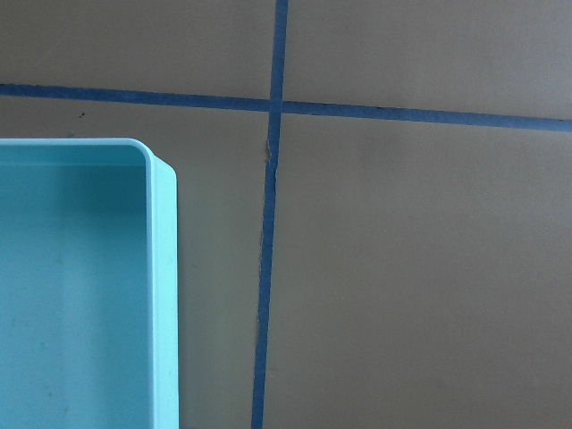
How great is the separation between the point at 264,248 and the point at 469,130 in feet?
0.671

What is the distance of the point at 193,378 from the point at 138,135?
216 millimetres

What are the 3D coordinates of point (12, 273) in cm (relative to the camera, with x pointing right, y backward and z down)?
(-23.3, -34.9, 5.2)

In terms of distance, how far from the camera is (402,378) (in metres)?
0.369

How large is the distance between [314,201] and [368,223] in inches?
2.03

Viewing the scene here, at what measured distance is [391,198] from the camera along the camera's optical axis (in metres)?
0.360

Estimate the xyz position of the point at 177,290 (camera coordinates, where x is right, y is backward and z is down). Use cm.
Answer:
(-9.5, -35.8, 6.7)

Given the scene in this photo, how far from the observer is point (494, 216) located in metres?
0.364

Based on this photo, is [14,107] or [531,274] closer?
[14,107]

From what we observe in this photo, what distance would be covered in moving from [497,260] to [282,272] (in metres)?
0.190

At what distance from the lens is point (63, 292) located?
35.2cm

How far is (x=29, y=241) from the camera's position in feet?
1.144

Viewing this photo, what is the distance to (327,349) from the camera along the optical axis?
365mm

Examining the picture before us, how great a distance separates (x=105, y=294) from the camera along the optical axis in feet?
1.158

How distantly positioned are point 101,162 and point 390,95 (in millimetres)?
250

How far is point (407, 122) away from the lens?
356mm

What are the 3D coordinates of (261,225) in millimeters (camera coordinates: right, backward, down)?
(-22, -357, 11)

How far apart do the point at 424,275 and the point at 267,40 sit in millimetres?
244

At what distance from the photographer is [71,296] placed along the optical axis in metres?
0.352
